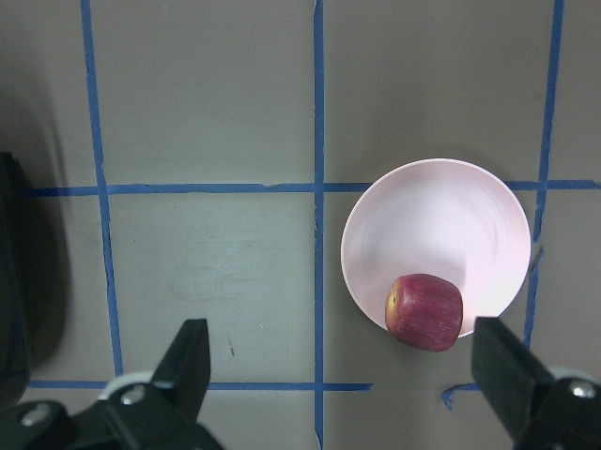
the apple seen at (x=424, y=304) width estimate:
0.077 m
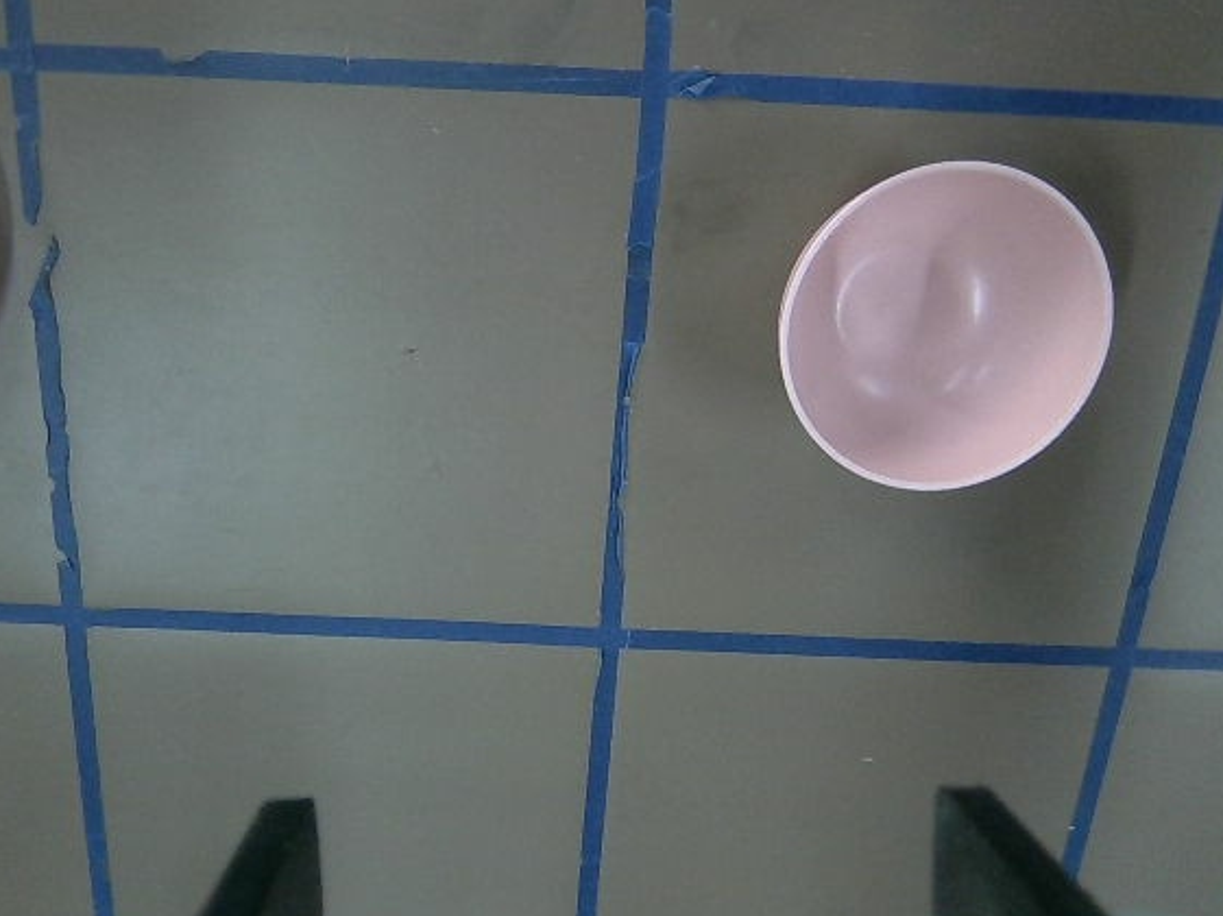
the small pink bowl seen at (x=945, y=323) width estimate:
0.118 m
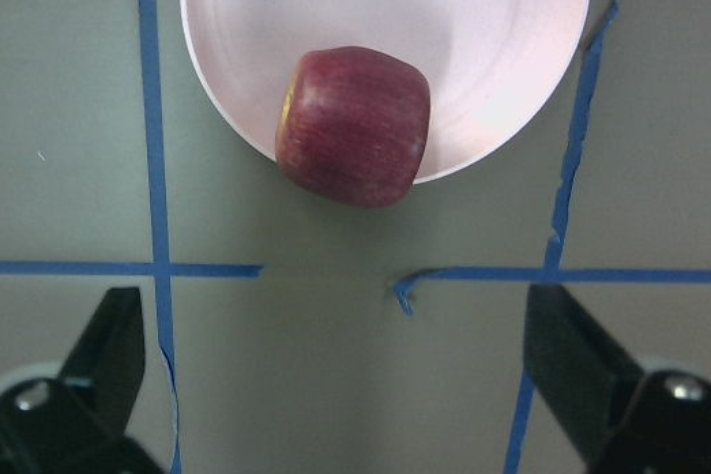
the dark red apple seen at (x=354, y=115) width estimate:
0.067 m
